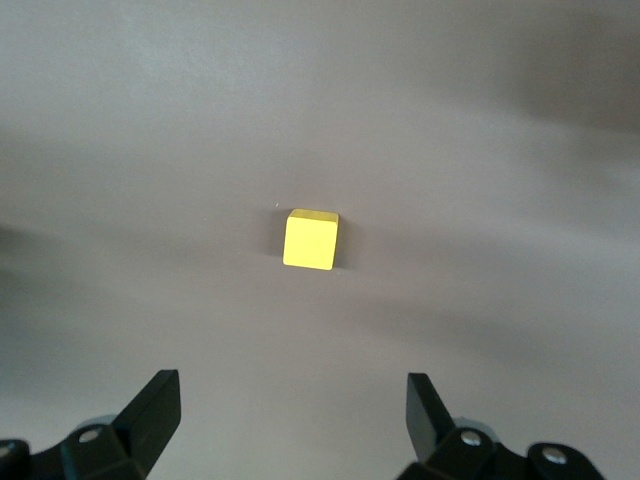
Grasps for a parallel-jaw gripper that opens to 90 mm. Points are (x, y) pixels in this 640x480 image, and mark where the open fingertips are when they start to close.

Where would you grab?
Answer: [[279, 231], [345, 240]]

